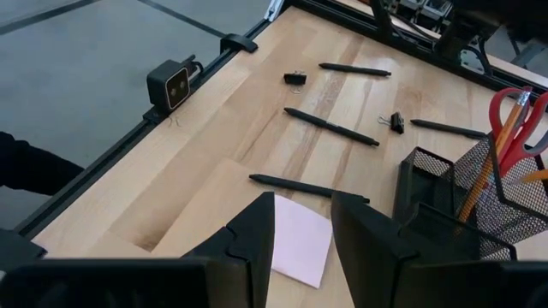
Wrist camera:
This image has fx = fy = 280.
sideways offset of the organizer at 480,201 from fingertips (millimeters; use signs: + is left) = -211
